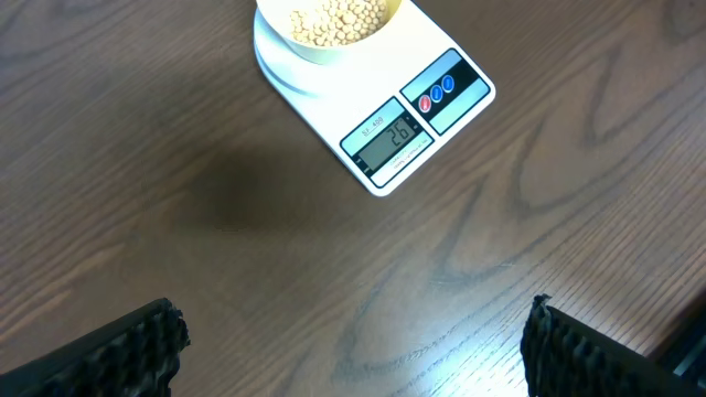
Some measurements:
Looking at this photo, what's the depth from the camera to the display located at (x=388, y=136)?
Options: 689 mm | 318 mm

318 mm

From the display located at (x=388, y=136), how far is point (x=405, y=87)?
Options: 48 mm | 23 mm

48 mm

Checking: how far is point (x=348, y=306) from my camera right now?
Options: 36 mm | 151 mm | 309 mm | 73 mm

309 mm

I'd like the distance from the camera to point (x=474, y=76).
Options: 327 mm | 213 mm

327 mm

